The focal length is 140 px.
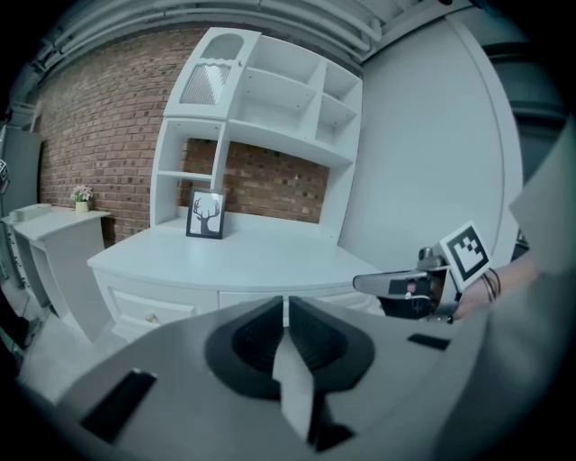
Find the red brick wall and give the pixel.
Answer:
(98,135)

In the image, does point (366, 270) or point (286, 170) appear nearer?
point (366, 270)

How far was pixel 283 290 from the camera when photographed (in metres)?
0.322

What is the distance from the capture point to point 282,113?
709 millimetres

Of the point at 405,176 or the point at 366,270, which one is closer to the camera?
the point at 366,270

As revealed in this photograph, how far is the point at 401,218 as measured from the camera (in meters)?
0.682

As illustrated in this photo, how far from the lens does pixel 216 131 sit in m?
0.528

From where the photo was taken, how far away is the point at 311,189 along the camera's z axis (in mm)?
998

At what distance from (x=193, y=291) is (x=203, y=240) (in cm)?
27.0

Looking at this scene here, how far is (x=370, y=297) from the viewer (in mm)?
478

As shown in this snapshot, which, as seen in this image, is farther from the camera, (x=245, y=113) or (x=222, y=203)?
(x=245, y=113)

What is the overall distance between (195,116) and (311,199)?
87.3 cm

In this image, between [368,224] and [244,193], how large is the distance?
902 mm

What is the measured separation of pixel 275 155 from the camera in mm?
849

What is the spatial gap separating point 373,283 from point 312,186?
3.062ft

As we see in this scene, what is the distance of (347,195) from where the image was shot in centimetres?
73.6

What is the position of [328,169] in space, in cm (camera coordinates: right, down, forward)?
(33.2, -48.7, 100.1)

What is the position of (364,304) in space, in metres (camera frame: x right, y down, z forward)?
(0.317, 0.301, 0.470)
